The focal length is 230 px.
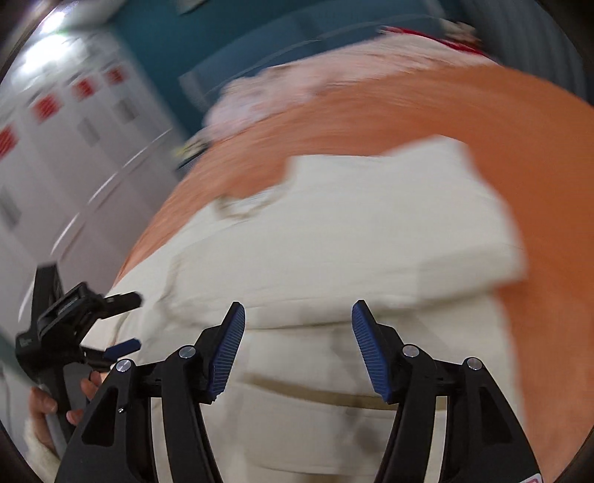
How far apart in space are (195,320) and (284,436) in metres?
0.179

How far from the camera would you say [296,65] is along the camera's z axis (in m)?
0.988

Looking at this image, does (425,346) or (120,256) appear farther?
(120,256)

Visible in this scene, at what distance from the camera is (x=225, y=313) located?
23.2 cm

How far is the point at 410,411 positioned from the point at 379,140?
40.9cm

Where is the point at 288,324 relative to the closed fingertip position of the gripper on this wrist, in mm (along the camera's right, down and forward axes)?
(-10, 26, 55)

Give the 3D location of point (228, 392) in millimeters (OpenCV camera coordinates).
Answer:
(-60, 123, 163)

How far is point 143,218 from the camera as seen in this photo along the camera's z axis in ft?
4.248

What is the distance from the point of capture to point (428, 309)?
0.135 m

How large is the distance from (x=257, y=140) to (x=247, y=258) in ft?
2.122

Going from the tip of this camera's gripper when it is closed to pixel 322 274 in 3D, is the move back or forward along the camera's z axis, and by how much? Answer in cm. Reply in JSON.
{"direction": "forward", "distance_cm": 7.3}

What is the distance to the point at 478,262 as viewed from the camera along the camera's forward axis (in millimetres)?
131

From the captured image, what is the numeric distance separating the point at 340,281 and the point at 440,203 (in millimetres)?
118

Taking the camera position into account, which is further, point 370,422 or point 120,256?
point 120,256

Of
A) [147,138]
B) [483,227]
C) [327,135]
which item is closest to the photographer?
[483,227]

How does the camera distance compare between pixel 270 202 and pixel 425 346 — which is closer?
pixel 425 346

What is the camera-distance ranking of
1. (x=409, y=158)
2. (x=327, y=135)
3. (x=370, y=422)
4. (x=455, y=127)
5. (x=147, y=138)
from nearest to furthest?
(x=370, y=422), (x=409, y=158), (x=455, y=127), (x=327, y=135), (x=147, y=138)

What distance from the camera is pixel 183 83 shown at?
127.4 cm

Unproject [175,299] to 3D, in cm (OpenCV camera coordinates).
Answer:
(-18.1, 7.5, 29.8)

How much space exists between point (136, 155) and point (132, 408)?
1.836 metres

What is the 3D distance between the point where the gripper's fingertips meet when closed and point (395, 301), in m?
0.071

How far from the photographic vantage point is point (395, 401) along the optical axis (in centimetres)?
6.1

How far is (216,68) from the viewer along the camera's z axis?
119.6cm

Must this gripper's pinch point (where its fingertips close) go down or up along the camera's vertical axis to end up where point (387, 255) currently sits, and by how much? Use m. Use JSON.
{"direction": "up", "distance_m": 0.031}

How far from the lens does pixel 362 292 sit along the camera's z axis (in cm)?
17.1

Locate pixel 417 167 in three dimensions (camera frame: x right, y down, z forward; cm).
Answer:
(13.6, -9.3, 22.9)

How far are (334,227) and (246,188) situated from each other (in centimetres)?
31.3
